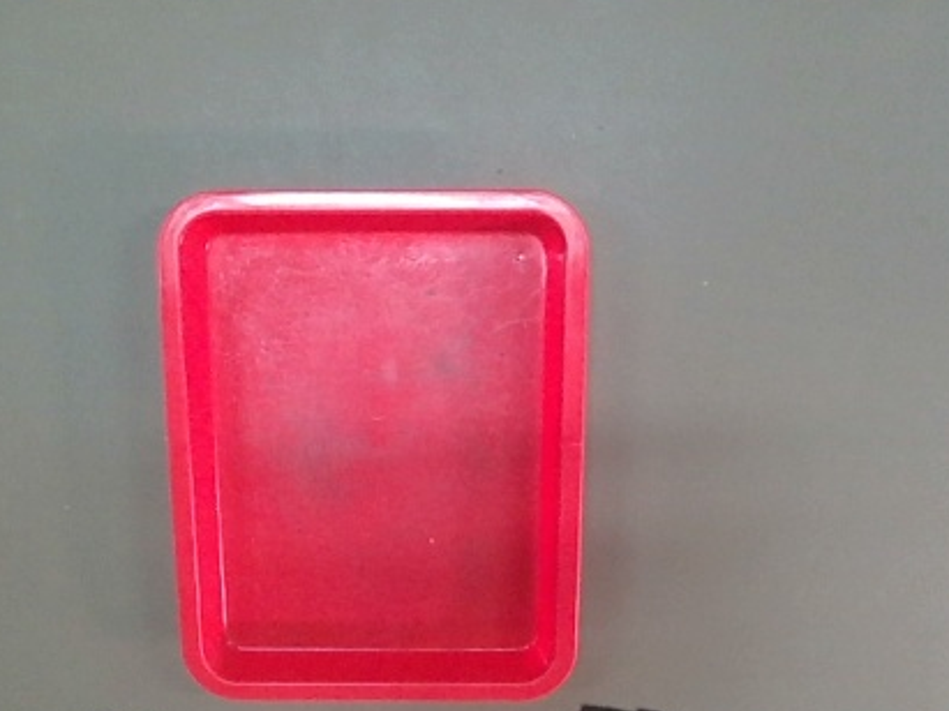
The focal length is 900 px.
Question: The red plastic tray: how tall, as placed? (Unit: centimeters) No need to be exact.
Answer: 3 cm

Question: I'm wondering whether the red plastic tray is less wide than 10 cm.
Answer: no

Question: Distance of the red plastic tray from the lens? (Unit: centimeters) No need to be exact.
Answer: 59 cm

